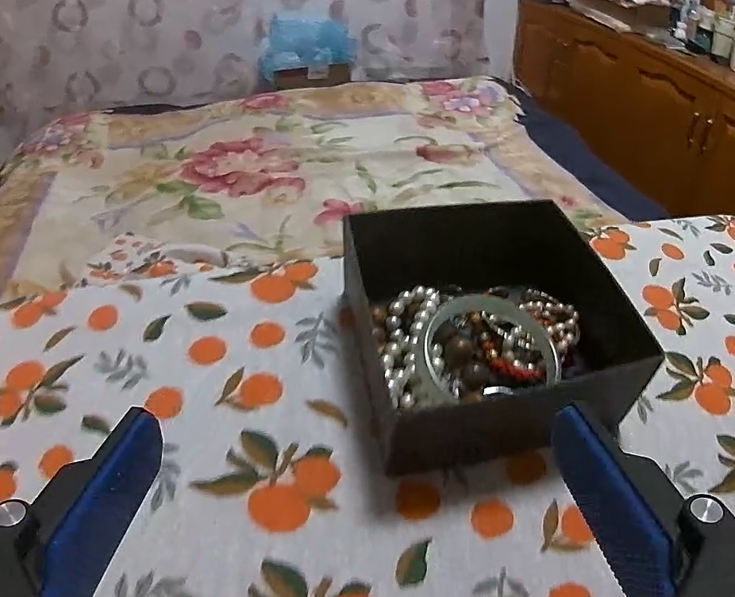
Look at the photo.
Operator: Tell me the distance from the camera to the wooden cabinet near (725, 117). I need it in mm. A rough figure will do.
Robot: 1060 mm, roughly.
Operator: Tell me the distance from the camera to the floral blanket near (280, 169). I need it in mm. A rough figure will do.
Robot: 989 mm, roughly.
Operator: Tell me the distance from the camera to the surface at (55, 196). I need it in mm. A rough figure will do.
Robot: 858 mm, roughly.
Operator: Tell me the distance from the camera to the black open box near (518, 431). I need it in mm. A rough figure will do.
Robot: 200 mm, roughly.
